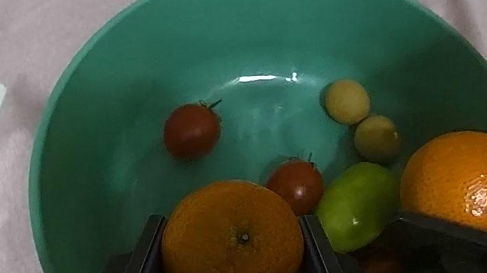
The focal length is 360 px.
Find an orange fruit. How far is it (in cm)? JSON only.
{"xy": [232, 239], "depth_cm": 9.3}
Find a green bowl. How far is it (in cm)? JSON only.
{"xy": [259, 39], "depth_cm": 20.7}
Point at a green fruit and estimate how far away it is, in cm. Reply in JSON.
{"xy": [359, 202], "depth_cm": 15.7}
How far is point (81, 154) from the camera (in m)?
0.150
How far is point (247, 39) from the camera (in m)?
0.205
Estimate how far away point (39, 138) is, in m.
0.124
